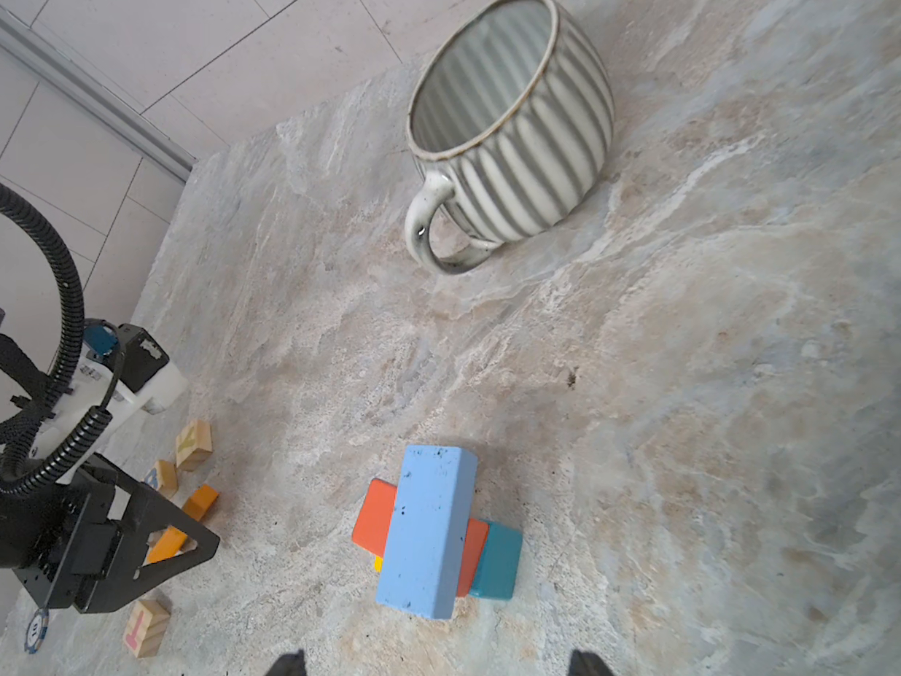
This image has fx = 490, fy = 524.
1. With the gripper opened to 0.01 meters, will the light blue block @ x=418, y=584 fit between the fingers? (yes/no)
No.
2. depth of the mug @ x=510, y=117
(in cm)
The mug @ x=510, y=117 sits 21.2 centimeters from the camera.
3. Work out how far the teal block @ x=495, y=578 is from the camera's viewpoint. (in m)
The estimated depth of the teal block @ x=495, y=578 from the camera is 0.212 meters.
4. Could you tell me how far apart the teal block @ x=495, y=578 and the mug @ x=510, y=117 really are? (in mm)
The mug @ x=510, y=117 lies at a distance from the teal block @ x=495, y=578 of about 187 millimeters.
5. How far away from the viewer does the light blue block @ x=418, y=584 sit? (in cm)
The light blue block @ x=418, y=584 appears at a camera distance of 18.4 centimeters.
